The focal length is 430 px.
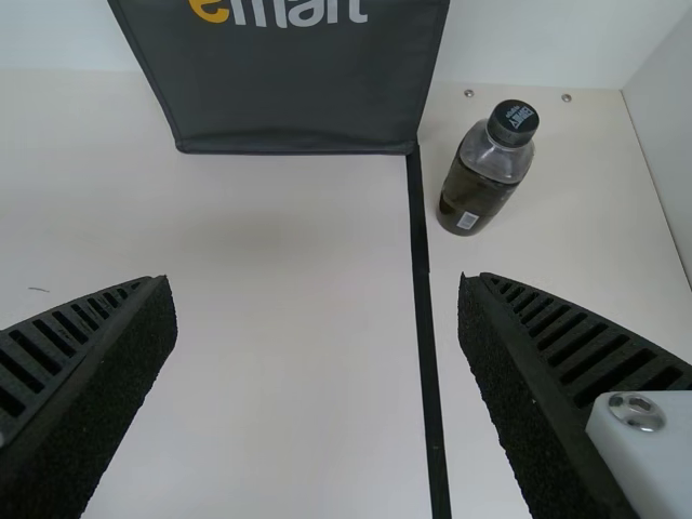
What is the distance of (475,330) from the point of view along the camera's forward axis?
10.4cm

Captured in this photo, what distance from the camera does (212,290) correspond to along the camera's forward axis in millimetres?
452

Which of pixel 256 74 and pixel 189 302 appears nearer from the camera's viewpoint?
pixel 256 74

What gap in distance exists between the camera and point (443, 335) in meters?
0.44

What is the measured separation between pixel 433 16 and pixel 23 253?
48.7 cm

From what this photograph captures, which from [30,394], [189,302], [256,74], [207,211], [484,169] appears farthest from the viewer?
[207,211]

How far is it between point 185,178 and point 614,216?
1.727 ft

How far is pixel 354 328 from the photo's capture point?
1.449 feet

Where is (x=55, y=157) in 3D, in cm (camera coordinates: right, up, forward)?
(-35.7, 12.5, 51.6)

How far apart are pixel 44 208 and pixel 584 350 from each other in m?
0.57

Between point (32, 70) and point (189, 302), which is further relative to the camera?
point (32, 70)

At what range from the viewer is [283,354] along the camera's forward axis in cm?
42.7

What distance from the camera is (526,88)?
0.60 m

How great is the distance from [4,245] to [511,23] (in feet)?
2.12

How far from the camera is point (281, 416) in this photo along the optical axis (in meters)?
0.40

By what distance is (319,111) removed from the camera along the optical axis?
18.43 inches

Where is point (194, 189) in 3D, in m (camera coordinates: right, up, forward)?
(-0.182, 0.082, 0.504)

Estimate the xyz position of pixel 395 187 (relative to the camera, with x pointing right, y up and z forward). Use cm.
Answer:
(5.9, 8.7, 51.9)

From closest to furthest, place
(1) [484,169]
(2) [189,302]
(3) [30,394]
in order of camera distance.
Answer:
(3) [30,394] → (1) [484,169] → (2) [189,302]

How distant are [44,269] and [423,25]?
459mm

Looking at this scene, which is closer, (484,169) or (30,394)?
(30,394)

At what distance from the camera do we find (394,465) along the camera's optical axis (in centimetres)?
38.9

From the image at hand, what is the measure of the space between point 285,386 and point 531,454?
36.4cm
